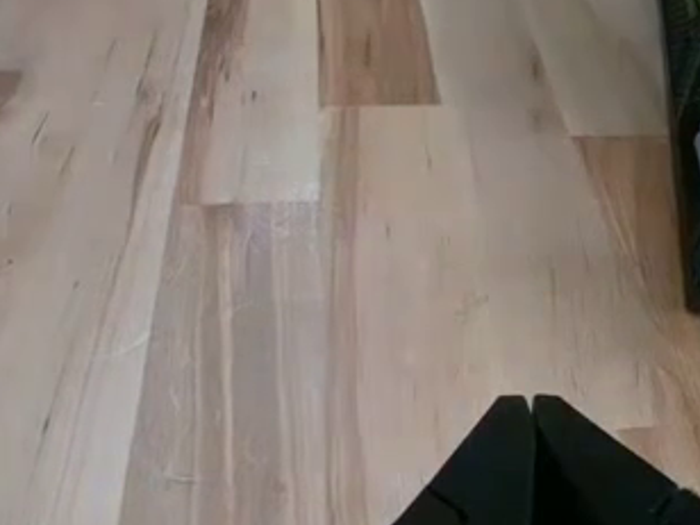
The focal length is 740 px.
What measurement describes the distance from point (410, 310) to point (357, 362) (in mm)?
22

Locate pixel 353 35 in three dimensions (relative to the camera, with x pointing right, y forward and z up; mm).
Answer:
(3, 304, 90)

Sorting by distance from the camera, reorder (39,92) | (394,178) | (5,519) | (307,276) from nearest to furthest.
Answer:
(5,519), (307,276), (394,178), (39,92)

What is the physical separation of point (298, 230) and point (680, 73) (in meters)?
0.159

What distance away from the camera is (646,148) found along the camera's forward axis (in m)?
0.255

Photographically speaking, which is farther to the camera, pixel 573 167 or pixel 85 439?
pixel 573 167

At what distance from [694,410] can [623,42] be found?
0.182 meters

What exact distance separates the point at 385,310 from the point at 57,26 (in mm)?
186

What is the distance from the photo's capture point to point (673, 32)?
291mm

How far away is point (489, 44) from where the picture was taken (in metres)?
0.300

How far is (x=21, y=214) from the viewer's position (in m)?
0.233

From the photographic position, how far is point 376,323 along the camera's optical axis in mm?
202

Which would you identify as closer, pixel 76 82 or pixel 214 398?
pixel 214 398

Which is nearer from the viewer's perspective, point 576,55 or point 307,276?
point 307,276

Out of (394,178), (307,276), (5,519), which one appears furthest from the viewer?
(394,178)

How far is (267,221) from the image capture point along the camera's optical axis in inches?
9.07

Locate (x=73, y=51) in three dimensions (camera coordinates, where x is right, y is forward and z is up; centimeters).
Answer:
(-9.9, 29.3, 7.7)

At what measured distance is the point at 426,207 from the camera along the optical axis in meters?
0.234

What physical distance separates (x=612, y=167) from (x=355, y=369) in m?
0.121

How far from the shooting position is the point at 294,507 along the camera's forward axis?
0.546ft

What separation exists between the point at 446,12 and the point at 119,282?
0.183 meters

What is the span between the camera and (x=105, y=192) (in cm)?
23.9

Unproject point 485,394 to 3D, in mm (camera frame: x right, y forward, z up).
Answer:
(35, 186, -34)
